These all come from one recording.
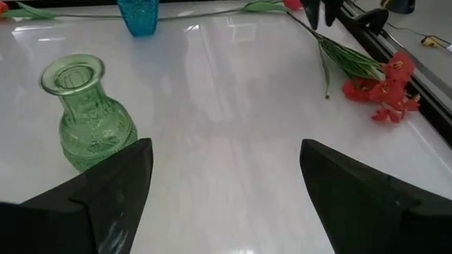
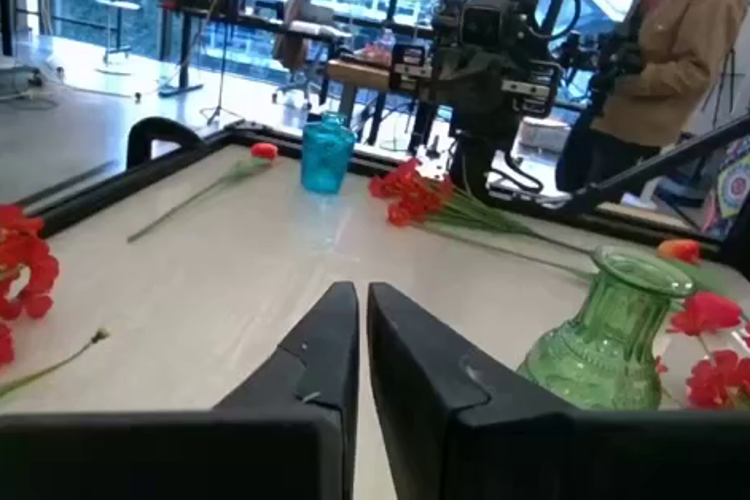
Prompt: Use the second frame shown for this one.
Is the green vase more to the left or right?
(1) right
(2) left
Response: (1) right

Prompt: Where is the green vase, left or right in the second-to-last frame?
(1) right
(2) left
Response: (2) left

